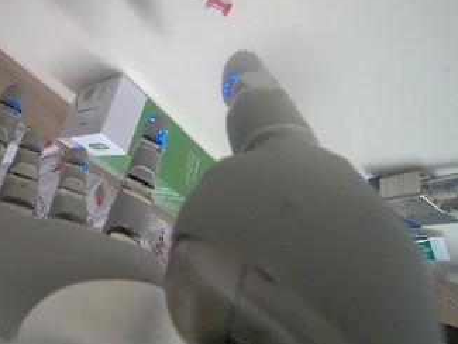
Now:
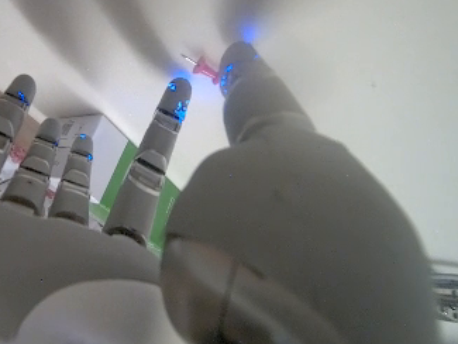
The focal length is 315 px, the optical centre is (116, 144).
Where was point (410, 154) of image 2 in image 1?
[401, 53]
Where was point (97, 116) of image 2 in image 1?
[118, 77]
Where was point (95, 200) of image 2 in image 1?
[122, 152]
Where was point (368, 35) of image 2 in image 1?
out of view
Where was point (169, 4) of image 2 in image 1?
out of view
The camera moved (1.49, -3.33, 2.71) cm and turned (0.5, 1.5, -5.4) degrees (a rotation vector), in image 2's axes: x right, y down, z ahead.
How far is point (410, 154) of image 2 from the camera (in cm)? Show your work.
In image 1: (401, 53)
Lens distortion: small, but non-square pixels can throw off triangulation
Depth by eye: about 14.5 cm
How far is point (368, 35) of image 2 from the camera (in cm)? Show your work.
In image 1: out of view, so can't triangulate
Depth by eye: about 11.1 cm
